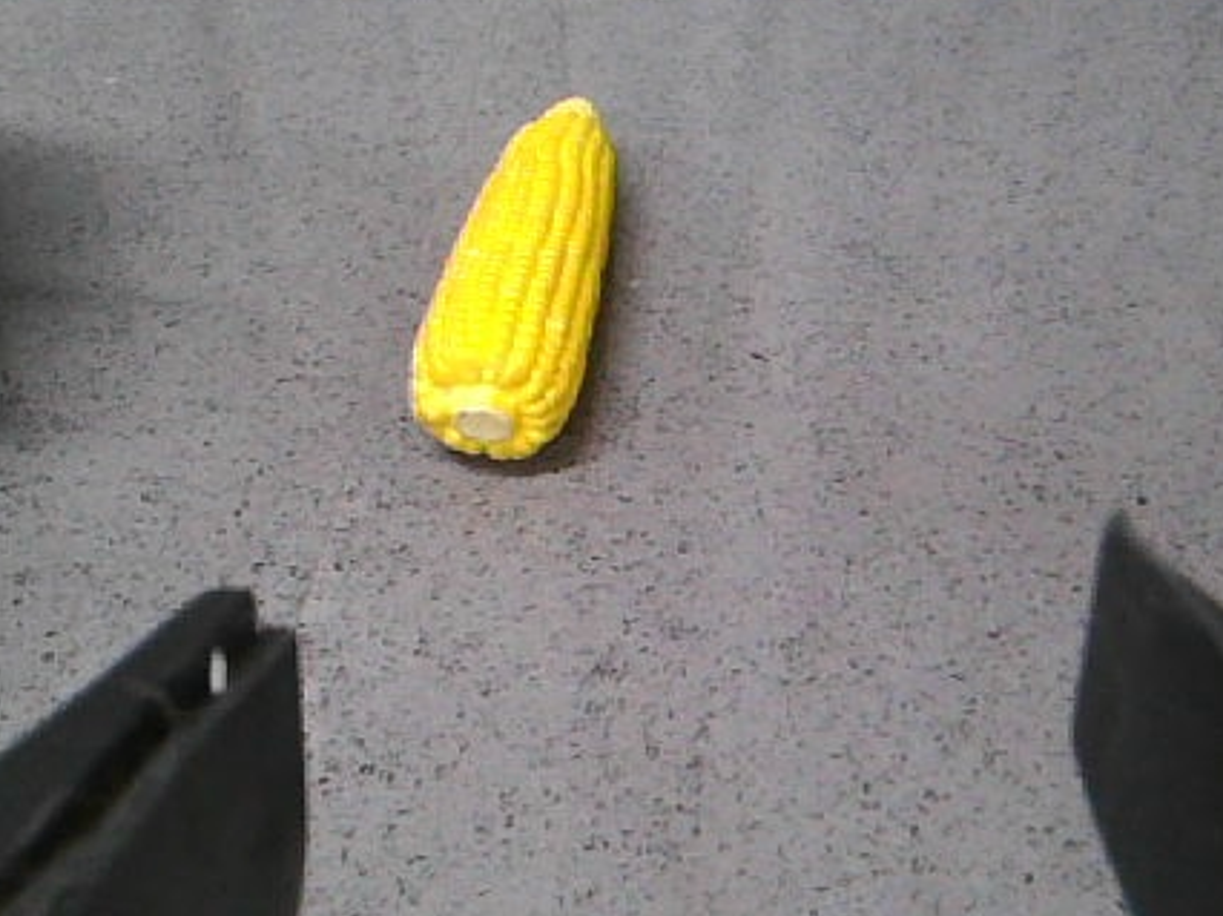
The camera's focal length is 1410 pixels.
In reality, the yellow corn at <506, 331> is 4.7cm wide.
